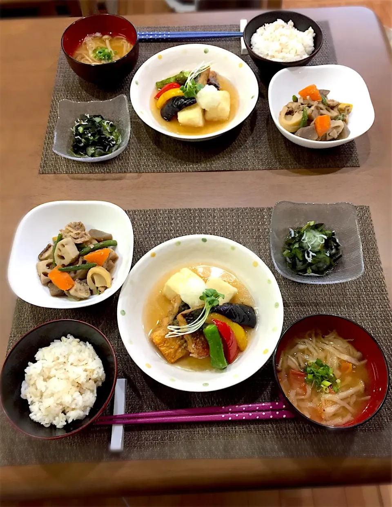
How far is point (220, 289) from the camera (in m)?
0.44
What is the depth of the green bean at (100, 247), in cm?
47.2
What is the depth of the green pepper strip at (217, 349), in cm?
40.6
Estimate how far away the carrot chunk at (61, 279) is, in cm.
44.6
